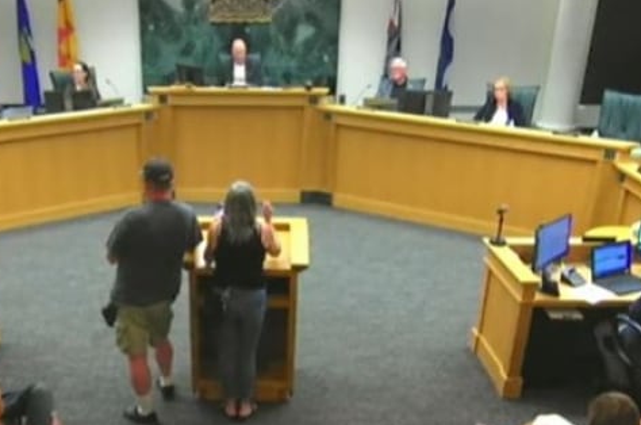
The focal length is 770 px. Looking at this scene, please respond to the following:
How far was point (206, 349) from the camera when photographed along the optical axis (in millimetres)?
4483

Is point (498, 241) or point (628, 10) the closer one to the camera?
point (498, 241)

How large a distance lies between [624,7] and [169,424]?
8577 mm

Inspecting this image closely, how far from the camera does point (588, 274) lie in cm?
479

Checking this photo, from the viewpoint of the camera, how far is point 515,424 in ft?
14.3

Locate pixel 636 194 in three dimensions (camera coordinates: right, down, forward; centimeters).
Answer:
(251, -14, 612)

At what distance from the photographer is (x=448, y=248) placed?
6.80m

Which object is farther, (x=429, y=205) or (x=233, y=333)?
(x=429, y=205)

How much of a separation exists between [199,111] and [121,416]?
3811mm

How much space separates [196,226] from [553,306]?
2.10 m

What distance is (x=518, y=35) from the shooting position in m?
10.3

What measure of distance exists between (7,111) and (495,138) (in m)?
4.34

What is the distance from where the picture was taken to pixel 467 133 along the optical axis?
6.92 metres

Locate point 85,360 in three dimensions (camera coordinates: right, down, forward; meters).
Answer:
(-1.47, 0.93, 4.83)

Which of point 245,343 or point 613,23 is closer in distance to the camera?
point 245,343

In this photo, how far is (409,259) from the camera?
21.5ft

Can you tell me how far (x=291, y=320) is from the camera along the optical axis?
170 inches

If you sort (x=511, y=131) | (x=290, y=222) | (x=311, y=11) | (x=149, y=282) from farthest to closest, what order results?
(x=311, y=11), (x=511, y=131), (x=290, y=222), (x=149, y=282)

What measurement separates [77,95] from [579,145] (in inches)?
177

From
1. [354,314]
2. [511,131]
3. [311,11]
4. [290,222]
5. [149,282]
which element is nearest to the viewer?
[149,282]

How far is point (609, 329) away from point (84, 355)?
3212 millimetres

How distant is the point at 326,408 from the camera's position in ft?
14.5

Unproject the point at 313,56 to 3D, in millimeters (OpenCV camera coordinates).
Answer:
(-92, -1986, 10004)
